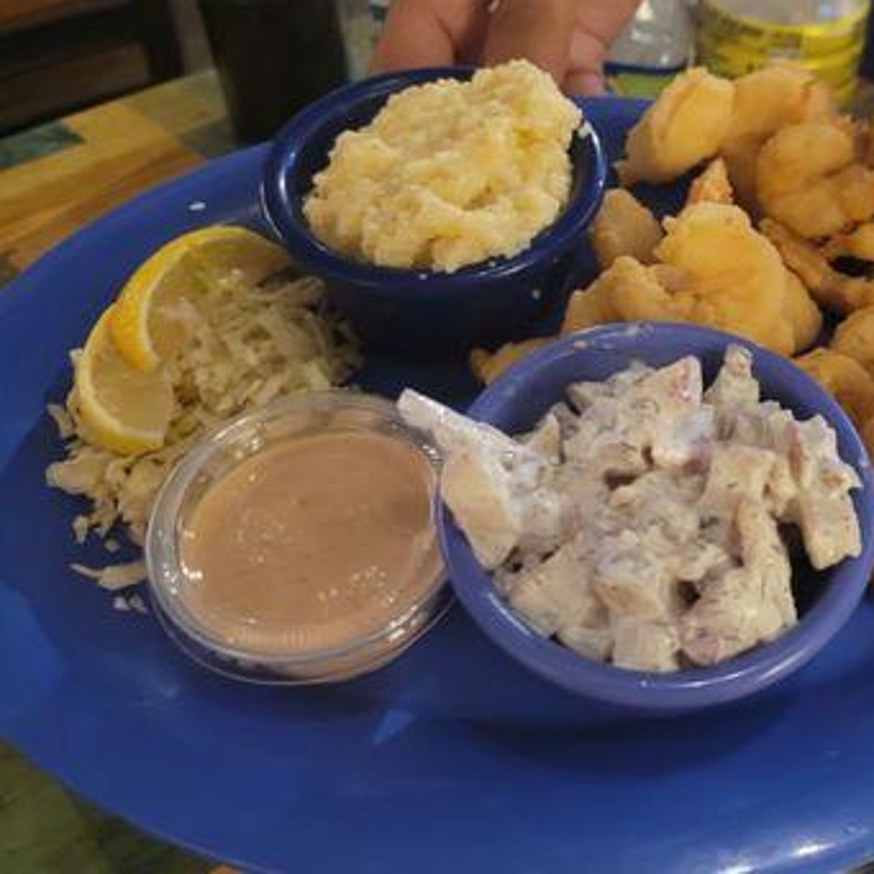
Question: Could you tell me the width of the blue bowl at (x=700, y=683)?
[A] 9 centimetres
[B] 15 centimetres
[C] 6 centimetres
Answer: A

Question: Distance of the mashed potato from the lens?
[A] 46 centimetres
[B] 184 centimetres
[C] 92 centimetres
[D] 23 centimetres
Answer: A

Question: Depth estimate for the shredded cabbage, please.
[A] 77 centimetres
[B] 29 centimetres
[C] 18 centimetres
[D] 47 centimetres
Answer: D

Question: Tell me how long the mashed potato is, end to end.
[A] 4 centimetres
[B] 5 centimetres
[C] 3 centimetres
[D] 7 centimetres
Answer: D

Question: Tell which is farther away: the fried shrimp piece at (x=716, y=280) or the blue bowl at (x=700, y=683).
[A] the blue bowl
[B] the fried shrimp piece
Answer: B

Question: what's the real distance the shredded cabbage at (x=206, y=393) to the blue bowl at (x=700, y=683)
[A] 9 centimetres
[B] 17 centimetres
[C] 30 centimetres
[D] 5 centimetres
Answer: B

